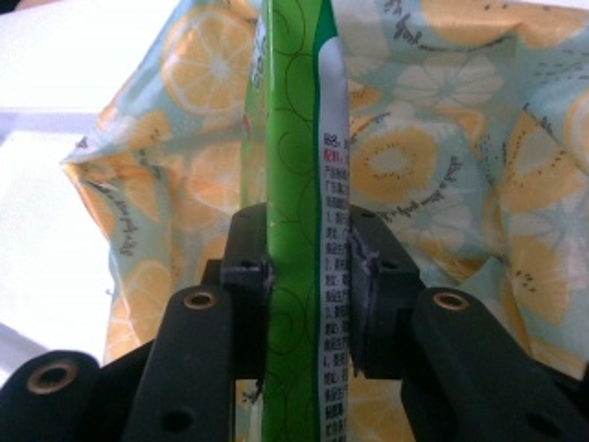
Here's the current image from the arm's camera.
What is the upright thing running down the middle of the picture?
A green package with printed text
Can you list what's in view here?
Green package, black gripper, fruit-print sheet or bag, white surface
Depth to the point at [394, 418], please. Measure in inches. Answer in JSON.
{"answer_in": 6.6}
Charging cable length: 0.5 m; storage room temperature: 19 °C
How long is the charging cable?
0.5 m
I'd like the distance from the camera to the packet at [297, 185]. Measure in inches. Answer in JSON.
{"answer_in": 3.3}
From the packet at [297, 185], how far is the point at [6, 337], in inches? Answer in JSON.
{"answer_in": 13.7}
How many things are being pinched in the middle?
Just one thing is being held.
